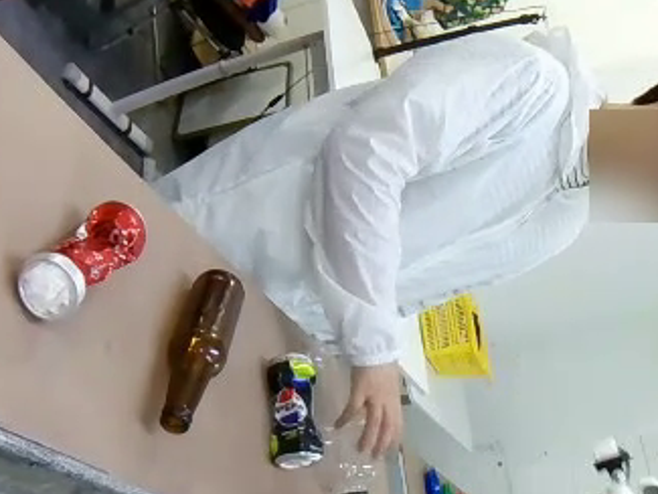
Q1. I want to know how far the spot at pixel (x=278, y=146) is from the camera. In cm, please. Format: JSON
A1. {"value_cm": 94.1}

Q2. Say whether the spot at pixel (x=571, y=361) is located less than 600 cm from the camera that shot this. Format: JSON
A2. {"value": true}

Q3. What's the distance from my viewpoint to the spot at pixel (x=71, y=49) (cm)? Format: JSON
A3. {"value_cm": 217.9}

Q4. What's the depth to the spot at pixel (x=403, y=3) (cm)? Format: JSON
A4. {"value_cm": 312.7}

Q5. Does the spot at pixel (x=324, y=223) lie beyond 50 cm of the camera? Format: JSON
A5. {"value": true}

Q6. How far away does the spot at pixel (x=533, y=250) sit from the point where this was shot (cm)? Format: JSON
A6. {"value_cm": 101.8}

